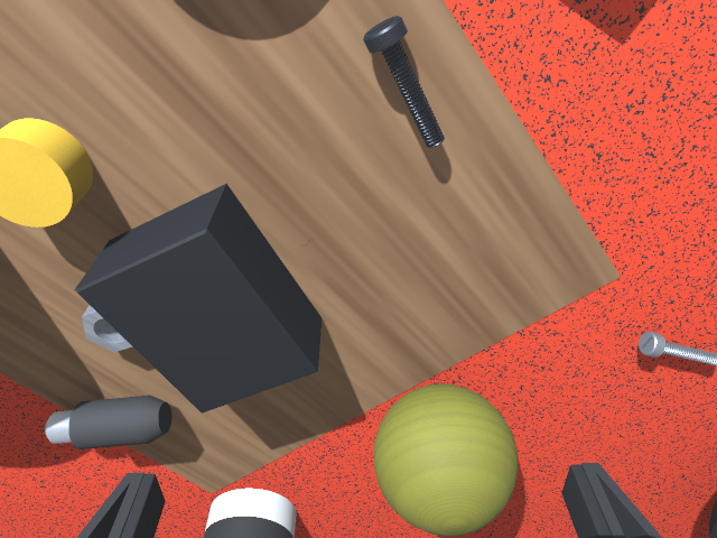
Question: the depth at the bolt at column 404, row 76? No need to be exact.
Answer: 14 cm.

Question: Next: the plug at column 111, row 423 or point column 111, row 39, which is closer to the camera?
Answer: Point column 111, row 39.

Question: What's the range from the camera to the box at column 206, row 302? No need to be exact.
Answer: 16 cm.

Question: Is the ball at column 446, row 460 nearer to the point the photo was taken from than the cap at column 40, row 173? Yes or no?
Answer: No.

